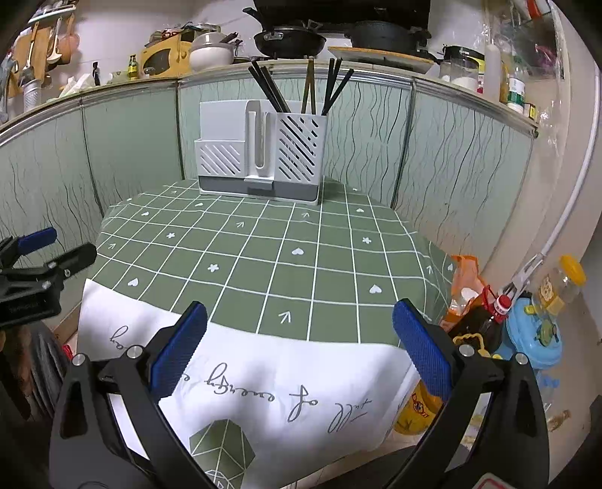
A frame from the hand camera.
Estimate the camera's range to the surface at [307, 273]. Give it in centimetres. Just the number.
27.1
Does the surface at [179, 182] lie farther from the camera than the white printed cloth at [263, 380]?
Yes.
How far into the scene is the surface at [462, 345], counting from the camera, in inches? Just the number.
2.6
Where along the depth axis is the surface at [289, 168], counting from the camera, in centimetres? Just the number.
38.5
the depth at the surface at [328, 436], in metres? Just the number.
0.131
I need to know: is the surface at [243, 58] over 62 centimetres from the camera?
Yes.
